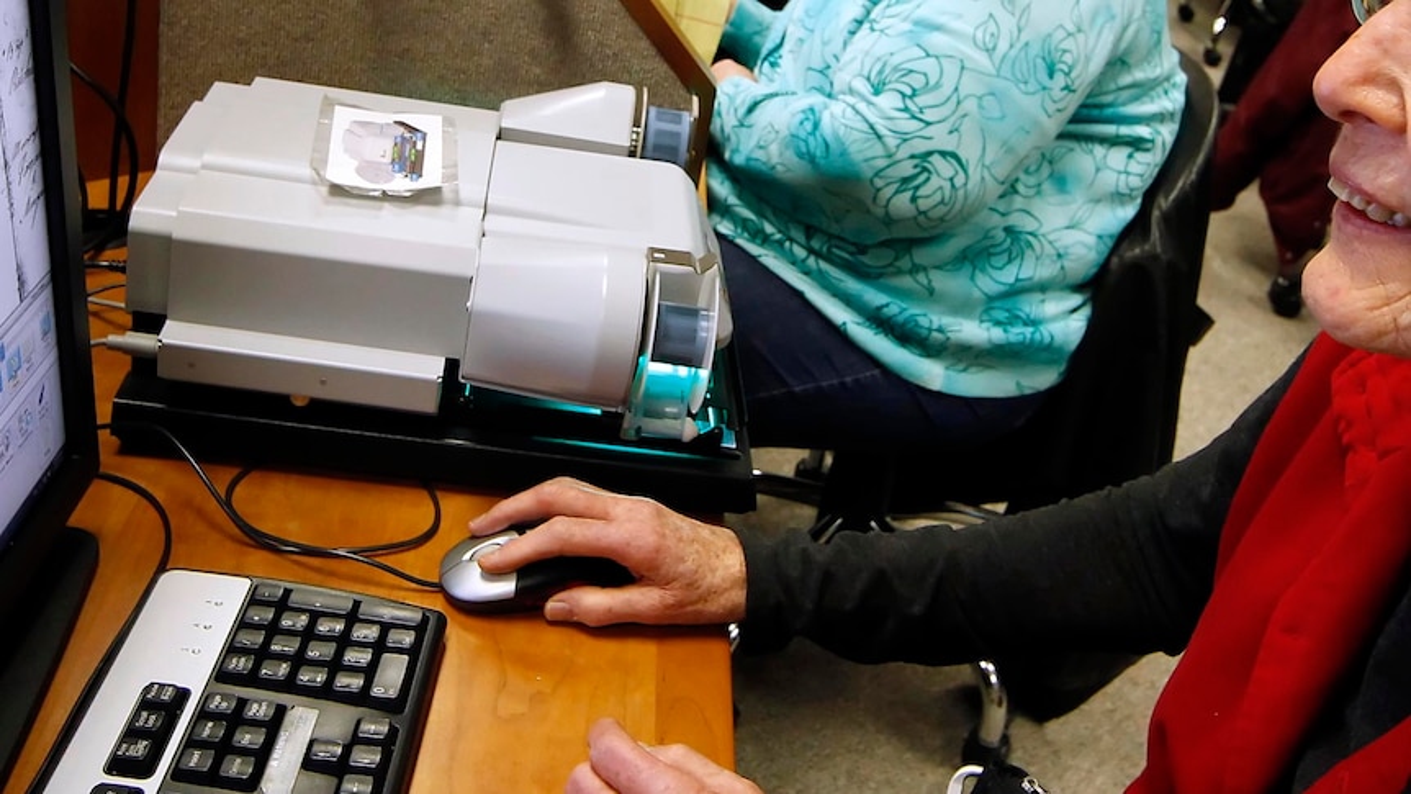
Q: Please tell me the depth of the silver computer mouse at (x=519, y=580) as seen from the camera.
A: That's 103.0 centimetres.
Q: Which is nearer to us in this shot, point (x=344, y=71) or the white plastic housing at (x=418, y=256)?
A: It's the white plastic housing at (x=418, y=256).
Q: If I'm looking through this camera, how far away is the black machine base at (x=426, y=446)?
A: It's about 109.8 centimetres away.
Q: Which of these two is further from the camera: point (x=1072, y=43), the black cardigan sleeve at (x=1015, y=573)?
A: Point (x=1072, y=43) is deeper.
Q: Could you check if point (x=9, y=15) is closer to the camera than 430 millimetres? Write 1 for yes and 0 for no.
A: 0
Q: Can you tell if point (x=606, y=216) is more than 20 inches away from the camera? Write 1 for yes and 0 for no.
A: 1
